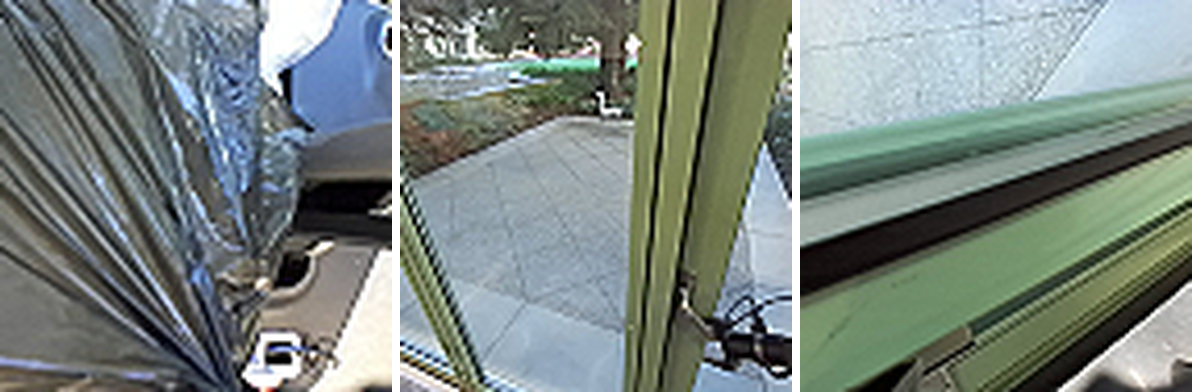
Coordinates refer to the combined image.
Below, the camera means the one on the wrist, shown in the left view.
**Question:** From this vantage point, how far off is point (x=358, y=212)?
**Answer:** Close to 25.9 centimeters.

**Question:** Work out whether point (x=311, y=353) or point (x=343, y=175) is the more distant one.
**Answer:** Point (x=311, y=353) lies farther out.

**Question:** Could you estimate how far point (x=280, y=339) is from the camera?
**Answer:** I'd say 52.4 centimeters.

**Question:** In this photo, does point (x=311, y=289) lie less than 80 centimeters from the point the shot was taken from?
**Answer:** Yes.

**Question:** Depth reading at point (x=321, y=65)?
**Answer:** Roughly 58.1 centimeters from the viewpoint.

**Question:** I'd like the distance from the camera to point (x=321, y=70).
**Answer:** Looks like 58.1 centimeters.

**Question:** So how far is point (x=311, y=289) from point (x=343, y=175)?
**Answer:** Looks like 34.1 centimeters.

